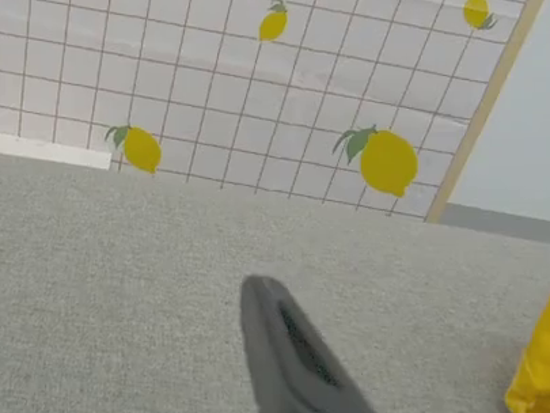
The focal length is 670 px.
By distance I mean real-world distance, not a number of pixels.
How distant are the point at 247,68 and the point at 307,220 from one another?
0.517 m

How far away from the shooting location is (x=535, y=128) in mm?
1182

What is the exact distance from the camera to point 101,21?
820mm

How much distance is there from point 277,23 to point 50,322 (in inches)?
26.48

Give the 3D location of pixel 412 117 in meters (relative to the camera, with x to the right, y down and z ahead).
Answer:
(0.167, -0.114, 0.945)

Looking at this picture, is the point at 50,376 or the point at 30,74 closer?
the point at 50,376

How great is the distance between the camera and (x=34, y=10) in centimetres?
79.8

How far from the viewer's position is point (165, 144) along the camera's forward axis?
91.3cm

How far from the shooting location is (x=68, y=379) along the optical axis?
0.740 feet

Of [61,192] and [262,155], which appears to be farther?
[262,155]

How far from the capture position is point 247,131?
3.022 feet

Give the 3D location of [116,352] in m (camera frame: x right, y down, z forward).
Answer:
(-0.059, 0.055, 0.246)

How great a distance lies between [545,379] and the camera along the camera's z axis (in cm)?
27.7

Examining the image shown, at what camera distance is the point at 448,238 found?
43.3 centimetres

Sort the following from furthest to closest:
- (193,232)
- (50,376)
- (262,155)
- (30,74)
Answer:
(262,155), (30,74), (193,232), (50,376)

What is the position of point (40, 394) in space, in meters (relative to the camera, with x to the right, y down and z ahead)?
(-0.079, 0.065, 0.215)

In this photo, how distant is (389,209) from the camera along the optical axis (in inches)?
39.49

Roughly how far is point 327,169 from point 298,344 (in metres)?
0.873

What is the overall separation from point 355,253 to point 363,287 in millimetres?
36

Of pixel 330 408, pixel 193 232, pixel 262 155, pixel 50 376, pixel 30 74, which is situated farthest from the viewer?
pixel 262 155

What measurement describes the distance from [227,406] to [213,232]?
0.431 ft

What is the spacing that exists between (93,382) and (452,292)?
205 mm
